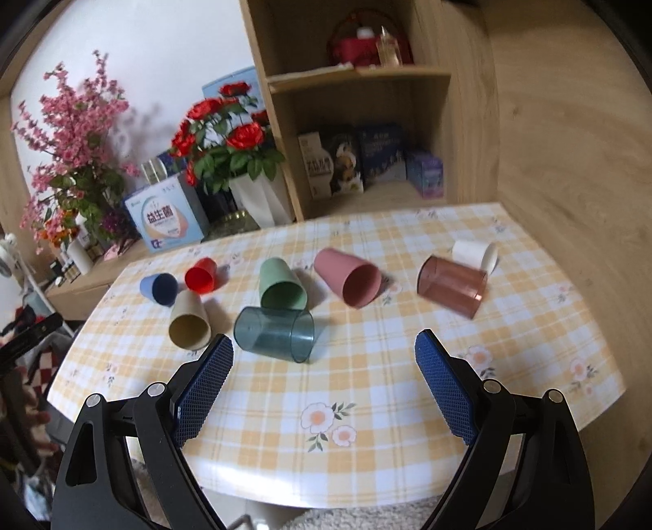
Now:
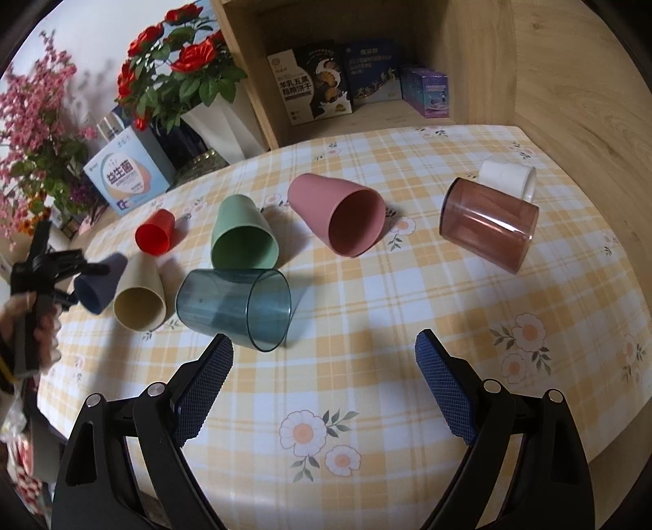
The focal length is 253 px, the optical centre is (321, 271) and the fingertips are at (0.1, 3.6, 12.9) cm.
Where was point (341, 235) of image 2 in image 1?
[351, 293]
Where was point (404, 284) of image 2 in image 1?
[390, 326]
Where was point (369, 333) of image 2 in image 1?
[365, 356]
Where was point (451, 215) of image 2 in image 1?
[426, 282]
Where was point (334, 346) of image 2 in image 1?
[342, 363]
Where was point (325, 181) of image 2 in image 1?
[341, 255]
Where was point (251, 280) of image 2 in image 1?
[290, 316]
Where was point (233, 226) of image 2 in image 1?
[278, 280]
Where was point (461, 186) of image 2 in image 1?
[435, 262]
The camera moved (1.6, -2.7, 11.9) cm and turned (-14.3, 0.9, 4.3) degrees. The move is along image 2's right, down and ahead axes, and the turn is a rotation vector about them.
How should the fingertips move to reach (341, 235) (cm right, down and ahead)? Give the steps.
Same point in image 1: (351, 293)
Lens distortion: small
Without the rotation = (351, 293) rotated by (14.3, -0.9, -4.3) degrees = (346, 227)
Shift in y = 227 − 235 = -8 px, too small to triangulate
Depth ≈ 26.9 cm
Right of the camera = (x − centre x) × depth / focal length = (341 − 321) × 26.9 / 253 = 2.1 cm
Down from the camera = (y − centre y) × depth / focal length = (235 − 271) × 26.9 / 253 = -3.8 cm
From the fingertips = (right, down, depth) − fingertips = (2.1, -3.8, 26.9) − (0.1, 3.6, 12.9) = (2.0, -7.4, 14.0) cm
Between the fingers? no
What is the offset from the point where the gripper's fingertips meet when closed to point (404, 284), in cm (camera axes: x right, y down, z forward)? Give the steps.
Same point in image 1: (390, 326)
Lens distortion: too large to triangulate
Depth ≈ 22.7 cm
Right of the camera ≈ 7.7 cm
Down from the camera ≈ 1.2 cm
From the fingertips = (right, down, depth) − fingertips = (7.7, 1.2, 22.7) − (0.1, 3.6, 12.9) = (7.6, -2.4, 9.8) cm
Between the fingers? no
